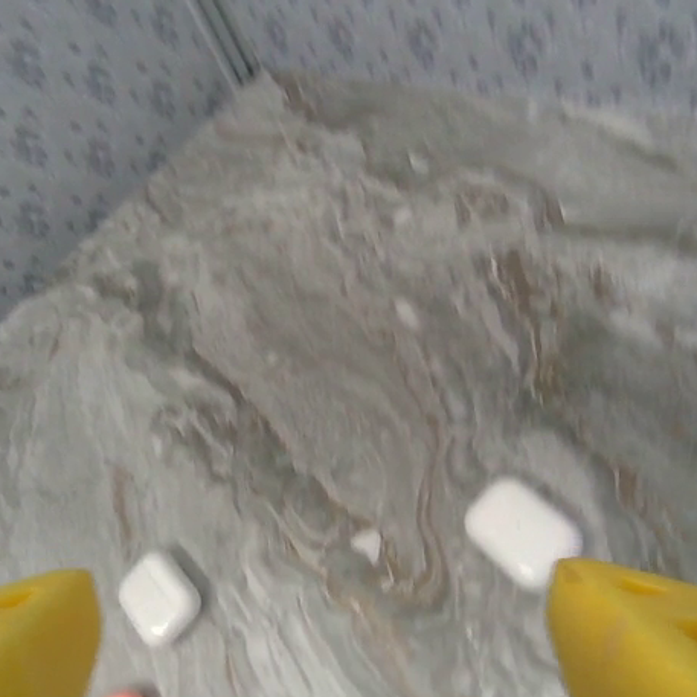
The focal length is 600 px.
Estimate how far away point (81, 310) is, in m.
0.631
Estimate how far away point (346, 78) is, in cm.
69.2
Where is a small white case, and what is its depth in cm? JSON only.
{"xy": [159, 601], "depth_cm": 38.0}
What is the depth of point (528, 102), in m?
0.546
